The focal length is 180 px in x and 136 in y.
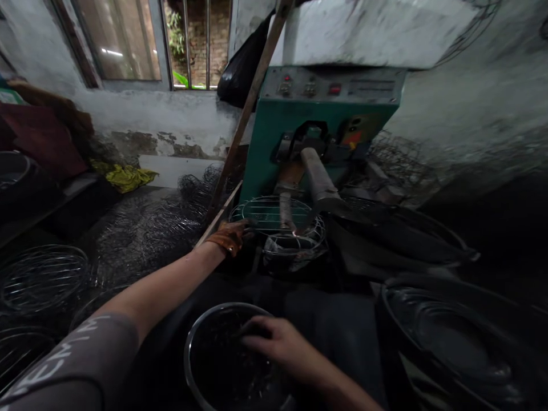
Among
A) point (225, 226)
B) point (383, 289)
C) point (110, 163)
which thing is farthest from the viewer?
point (110, 163)

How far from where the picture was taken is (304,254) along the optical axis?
99.3 cm

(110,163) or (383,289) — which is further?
(110,163)

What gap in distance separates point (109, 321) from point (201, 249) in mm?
179

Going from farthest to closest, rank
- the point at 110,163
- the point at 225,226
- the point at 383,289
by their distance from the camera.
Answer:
the point at 110,163
the point at 383,289
the point at 225,226

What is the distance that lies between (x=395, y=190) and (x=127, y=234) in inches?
51.20

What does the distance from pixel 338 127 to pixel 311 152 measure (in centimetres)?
15.7

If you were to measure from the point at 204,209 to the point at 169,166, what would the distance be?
80.8cm

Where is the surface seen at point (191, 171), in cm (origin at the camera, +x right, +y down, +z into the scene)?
(-67.4, -38.7, 137.1)

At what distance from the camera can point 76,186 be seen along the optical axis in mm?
789

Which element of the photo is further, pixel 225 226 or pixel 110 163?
pixel 110 163

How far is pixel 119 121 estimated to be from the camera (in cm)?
103.2

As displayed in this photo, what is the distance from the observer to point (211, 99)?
103.1 centimetres

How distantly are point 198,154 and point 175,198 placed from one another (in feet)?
1.745

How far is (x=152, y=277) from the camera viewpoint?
24.4 centimetres

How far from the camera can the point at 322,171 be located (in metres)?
0.428

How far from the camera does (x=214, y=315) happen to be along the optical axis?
351 millimetres

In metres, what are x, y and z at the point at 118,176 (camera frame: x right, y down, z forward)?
(-1.235, -0.317, 1.143)

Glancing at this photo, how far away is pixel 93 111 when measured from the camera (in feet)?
3.083

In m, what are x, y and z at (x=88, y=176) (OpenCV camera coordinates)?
(-1.271, -0.275, 0.919)

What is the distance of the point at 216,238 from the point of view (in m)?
0.338

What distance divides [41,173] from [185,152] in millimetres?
922
